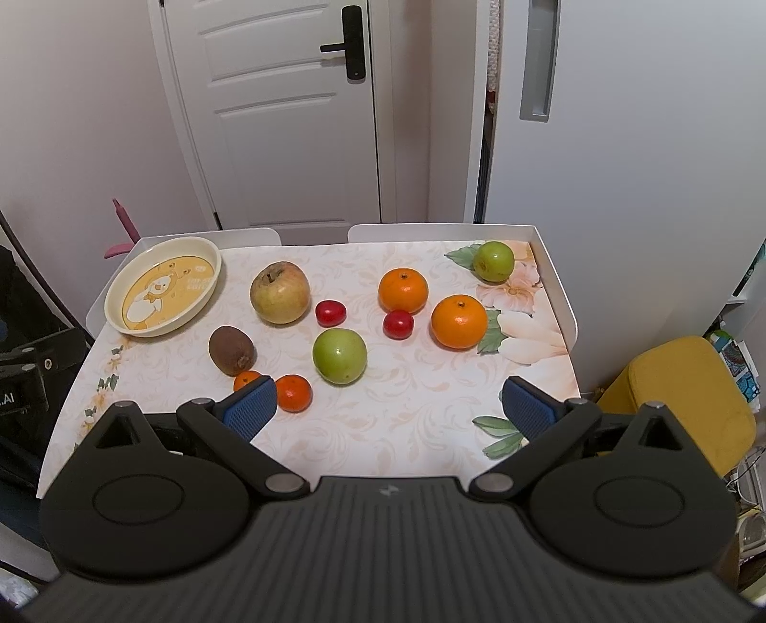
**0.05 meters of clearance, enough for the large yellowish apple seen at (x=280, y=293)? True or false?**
false

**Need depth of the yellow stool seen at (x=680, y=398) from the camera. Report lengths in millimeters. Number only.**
622

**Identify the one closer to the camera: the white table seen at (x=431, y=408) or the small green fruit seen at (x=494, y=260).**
white table

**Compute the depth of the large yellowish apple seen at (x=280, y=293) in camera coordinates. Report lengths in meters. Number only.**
0.385

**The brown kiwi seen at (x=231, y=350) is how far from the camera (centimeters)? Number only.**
35.9

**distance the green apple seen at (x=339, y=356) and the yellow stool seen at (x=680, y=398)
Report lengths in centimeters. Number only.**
83.5

